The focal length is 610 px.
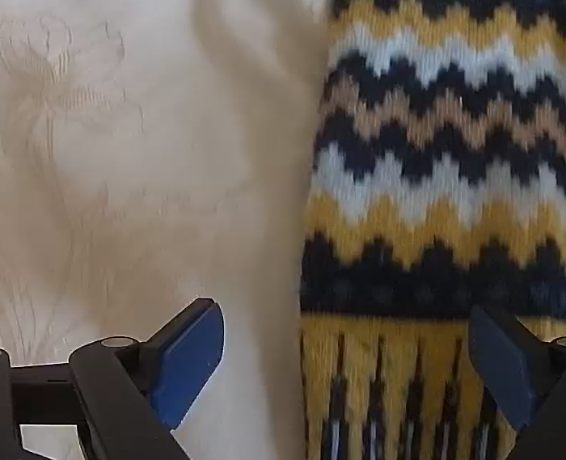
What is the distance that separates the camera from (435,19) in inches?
7.54

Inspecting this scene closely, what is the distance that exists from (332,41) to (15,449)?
15.9 cm

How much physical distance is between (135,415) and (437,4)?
6.69 inches

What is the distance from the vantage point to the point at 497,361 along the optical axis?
4.46 inches

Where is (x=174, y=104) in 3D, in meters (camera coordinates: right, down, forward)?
(-0.035, -0.039, 0.186)

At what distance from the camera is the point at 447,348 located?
0.559 feet

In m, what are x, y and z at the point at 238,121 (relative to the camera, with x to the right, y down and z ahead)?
(-0.014, -0.033, 0.186)

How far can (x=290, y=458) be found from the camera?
0.170 metres

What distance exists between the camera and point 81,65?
7.40 inches

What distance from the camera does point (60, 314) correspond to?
0.587 feet

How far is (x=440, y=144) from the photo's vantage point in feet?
0.597

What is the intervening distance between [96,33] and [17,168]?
0.052 meters

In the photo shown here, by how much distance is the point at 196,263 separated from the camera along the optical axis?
180mm

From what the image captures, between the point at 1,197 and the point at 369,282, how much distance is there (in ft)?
0.398

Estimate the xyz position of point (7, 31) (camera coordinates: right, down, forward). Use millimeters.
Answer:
(-101, -69, 193)

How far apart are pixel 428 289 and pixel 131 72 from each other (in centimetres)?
11.5

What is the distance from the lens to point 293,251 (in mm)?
181

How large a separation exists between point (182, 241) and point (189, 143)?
0.099ft
